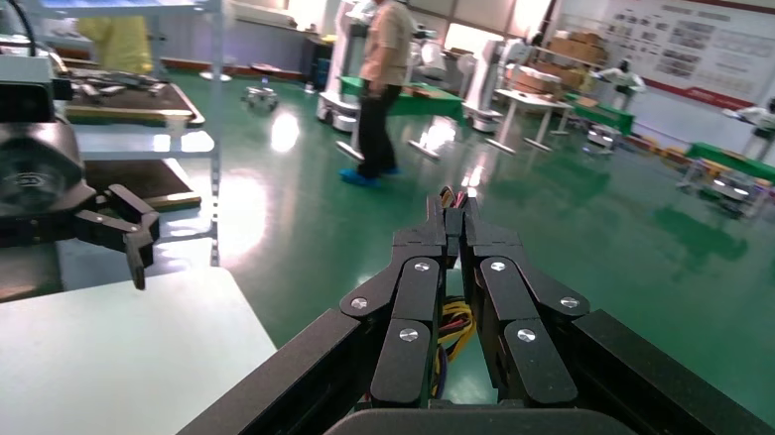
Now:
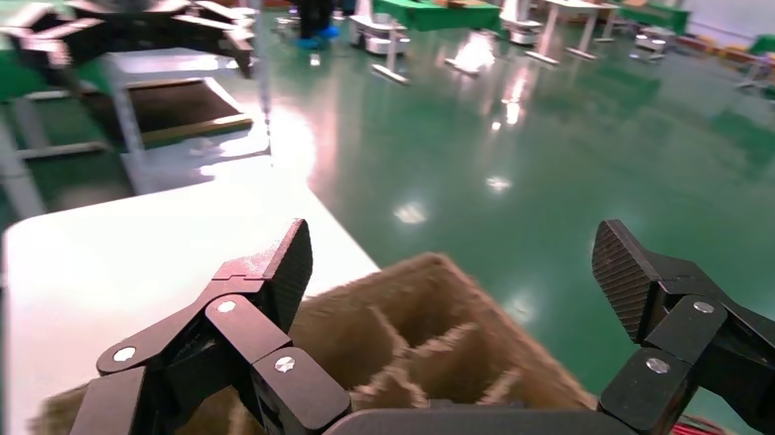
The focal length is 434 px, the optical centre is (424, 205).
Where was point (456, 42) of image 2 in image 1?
[422, 123]
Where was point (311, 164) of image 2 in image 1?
[260, 242]
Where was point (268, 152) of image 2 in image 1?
[213, 234]
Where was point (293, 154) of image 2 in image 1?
[241, 231]
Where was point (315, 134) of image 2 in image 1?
[268, 209]
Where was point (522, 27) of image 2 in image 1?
[484, 116]
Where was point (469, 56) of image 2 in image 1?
[432, 140]
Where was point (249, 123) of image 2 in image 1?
[198, 202]
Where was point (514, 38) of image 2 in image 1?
[476, 125]
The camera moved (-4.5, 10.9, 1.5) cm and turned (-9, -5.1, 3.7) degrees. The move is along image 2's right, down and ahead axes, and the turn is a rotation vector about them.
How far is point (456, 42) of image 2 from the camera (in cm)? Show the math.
Match in image 1: (422, 123)
Lens distortion: small
Corrected for the turn = (422, 123) rotated by (9, 5.1, -3.7) degrees = (454, 48)
Parallax in y = 48 - 42 = 6 px, too small to triangulate
Depth by eye: about 575.0 cm
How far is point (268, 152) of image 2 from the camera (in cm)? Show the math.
Match in image 1: (213, 234)
Lens distortion: small
Corrected for the turn = (213, 234) rotated by (9, 5.1, -3.7) degrees = (259, 178)
Parallax in y = 178 - 152 = 26 px
Pixels from centre = 178 - 205 = -27 px
Depth = (focal length * move down - pixels from centre * move ahead) / parallax = (434 * 10.9 - (-27) * 1.5) / 26 = (4730.6 - (-40.5)) / 26 = 4771.1 / 26 = 183.5 cm
